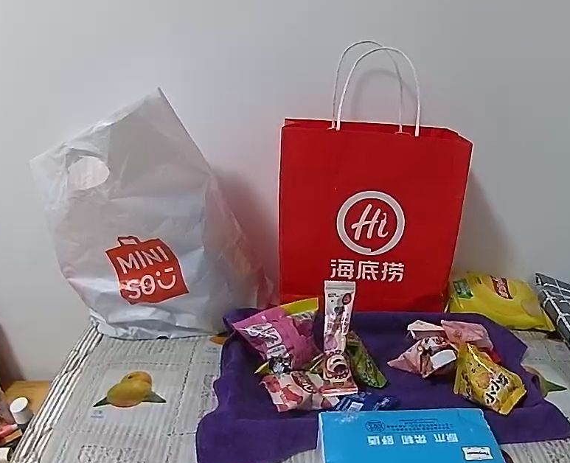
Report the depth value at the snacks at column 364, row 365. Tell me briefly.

About 48.2 centimetres from the camera.

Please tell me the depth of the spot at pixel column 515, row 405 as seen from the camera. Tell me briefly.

Estimated at 41.7 centimetres.

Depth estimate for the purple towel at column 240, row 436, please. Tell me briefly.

Depth: 38.4 centimetres.

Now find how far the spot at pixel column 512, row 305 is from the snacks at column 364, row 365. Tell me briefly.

About 28.2 centimetres.

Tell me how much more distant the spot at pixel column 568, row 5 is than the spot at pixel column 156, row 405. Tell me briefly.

Looks like 8.0 centimetres.

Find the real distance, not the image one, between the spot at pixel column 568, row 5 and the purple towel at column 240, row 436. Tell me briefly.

About 74.4 centimetres.

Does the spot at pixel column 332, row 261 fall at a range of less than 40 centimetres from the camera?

no

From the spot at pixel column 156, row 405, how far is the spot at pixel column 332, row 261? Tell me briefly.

~28.0 centimetres

